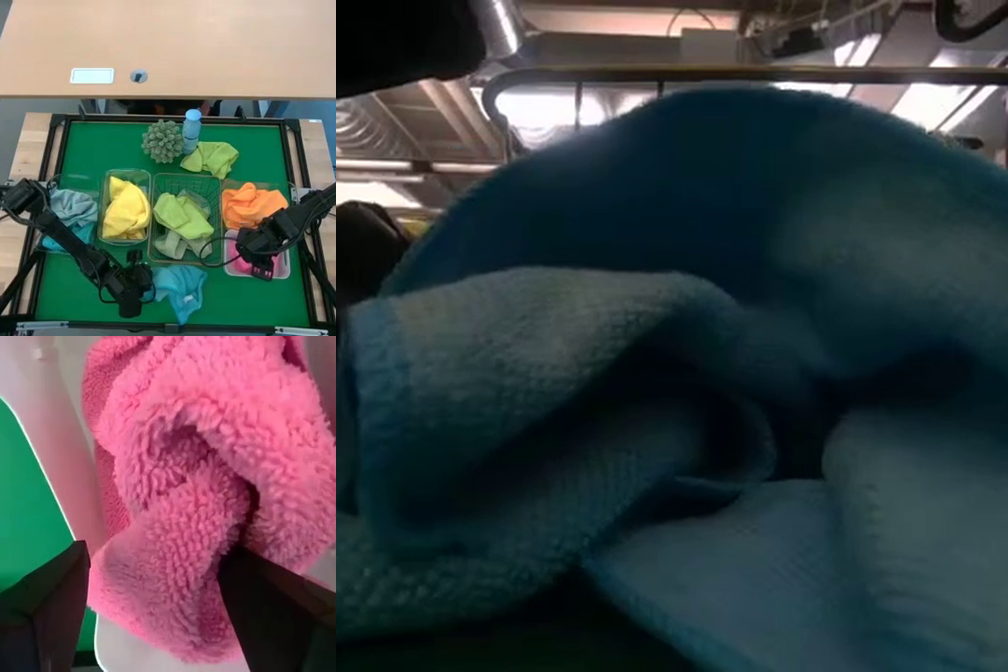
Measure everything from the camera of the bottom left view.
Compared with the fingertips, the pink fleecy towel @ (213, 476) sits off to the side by 0.015m to the right.
